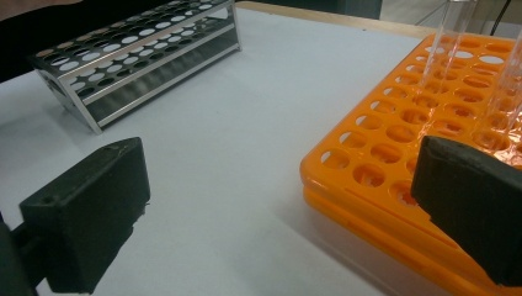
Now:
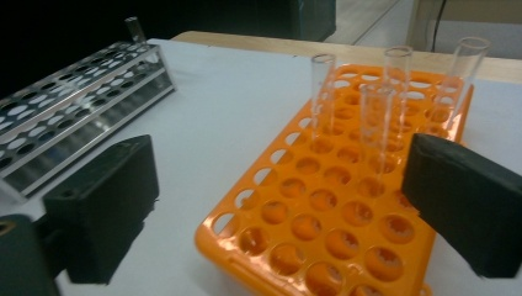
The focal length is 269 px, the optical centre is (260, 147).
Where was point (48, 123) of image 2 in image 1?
[124, 63]
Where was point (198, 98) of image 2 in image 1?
[265, 58]
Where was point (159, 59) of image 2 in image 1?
[229, 15]
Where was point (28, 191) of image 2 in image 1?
[105, 123]
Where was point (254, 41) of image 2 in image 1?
[314, 14]
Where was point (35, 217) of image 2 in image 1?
hidden
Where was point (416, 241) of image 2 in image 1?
out of view
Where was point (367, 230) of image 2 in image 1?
hidden
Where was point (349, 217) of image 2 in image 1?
hidden
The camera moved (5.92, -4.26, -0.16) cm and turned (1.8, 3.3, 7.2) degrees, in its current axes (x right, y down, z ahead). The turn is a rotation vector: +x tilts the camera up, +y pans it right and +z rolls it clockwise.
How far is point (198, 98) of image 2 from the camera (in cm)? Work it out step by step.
In image 1: (265, 58)
Lens distortion: small
With the camera's turn undone = (265, 58) rotated by (-1.8, -3.3, -7.2) degrees = (239, 68)
Disparity in x = 239 - 198 = 41 px
Pixels from centre = 239 - 260 = -21 px
Depth = (focal length · move right - pixels from centre · move ahead) / disparity = (269 · 5.92 - (-21) · (-0.16)) / 41 = (1592.48 - 3.36) / 41 = 1589.12 / 41 = 38.8 cm
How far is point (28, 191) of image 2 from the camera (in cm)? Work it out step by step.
In image 1: (105, 123)
Lens distortion: small
With the camera's turn undone = (105, 123) rotated by (-1.8, -3.3, -7.2) degrees = (83, 152)
Disparity in x = 83 - 28 = 55 px
Pixels from centre = 83 - 260 = -177 px
Depth = (focal length · move right - pixels from centre · move ahead) / disparity = (269 · 5.92 - (-177) · (-0.16)) / 55 = (1592.48 - 28.32) / 55 = 1564.16 / 55 = 28.4 cm
